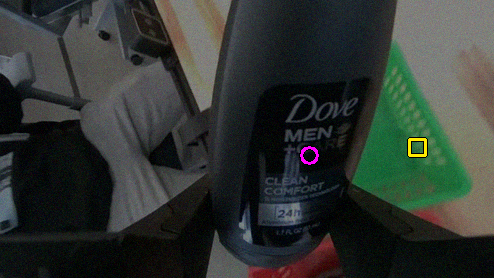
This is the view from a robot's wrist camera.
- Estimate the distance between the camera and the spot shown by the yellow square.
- 19 centimeters
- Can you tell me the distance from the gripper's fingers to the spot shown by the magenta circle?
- 5 centimeters
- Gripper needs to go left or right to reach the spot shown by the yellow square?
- right
